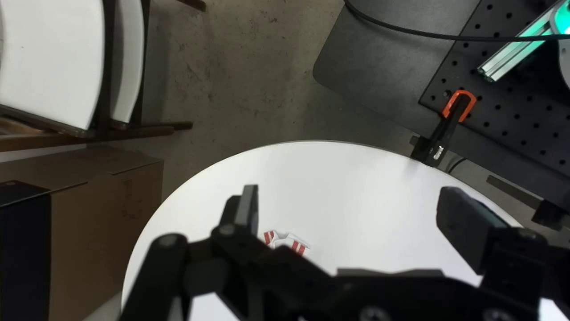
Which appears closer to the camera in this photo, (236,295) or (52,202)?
(236,295)

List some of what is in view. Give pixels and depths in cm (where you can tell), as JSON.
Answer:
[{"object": "black clamp", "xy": [432, 149], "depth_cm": 46.6}, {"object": "towel", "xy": [289, 241]}]

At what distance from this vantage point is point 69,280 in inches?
48.01

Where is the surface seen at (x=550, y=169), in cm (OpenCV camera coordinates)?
(38.4, 1.1, 47.7)

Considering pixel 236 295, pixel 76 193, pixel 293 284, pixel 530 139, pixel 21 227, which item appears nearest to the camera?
pixel 293 284

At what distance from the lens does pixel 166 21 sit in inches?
64.87

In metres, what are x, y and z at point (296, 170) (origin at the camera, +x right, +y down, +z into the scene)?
(0.017, 0.016, 0.587)

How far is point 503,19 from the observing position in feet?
1.489

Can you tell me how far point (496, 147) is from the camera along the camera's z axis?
0.493 meters

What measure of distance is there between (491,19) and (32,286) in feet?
4.649

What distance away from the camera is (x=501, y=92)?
1.540 feet

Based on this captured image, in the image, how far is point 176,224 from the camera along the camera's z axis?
0.685m

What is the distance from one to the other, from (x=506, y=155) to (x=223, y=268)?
51.9 centimetres

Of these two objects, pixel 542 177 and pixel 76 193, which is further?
pixel 76 193

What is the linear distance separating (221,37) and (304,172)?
4.036 feet

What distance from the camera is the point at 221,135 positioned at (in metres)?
1.667

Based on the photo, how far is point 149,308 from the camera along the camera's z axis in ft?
0.263

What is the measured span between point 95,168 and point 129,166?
142 mm
